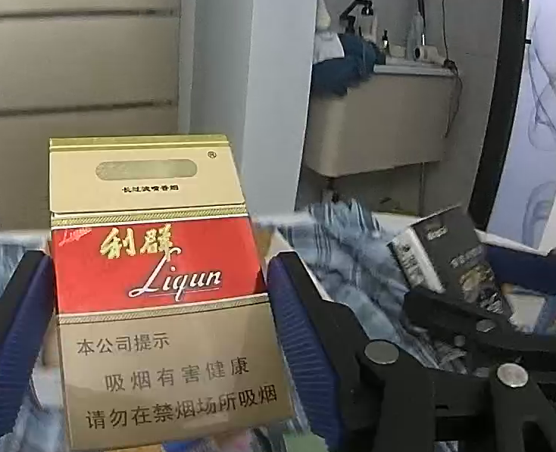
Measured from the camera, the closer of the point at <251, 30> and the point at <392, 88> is the point at <251, 30>.
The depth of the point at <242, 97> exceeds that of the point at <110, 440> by 1.4 meters.
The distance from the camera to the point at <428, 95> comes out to 1.8 meters.
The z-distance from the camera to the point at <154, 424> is 0.1 meters.
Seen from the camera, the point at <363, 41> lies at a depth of 1.6 meters.
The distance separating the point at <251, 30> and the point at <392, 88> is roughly 0.6 meters.
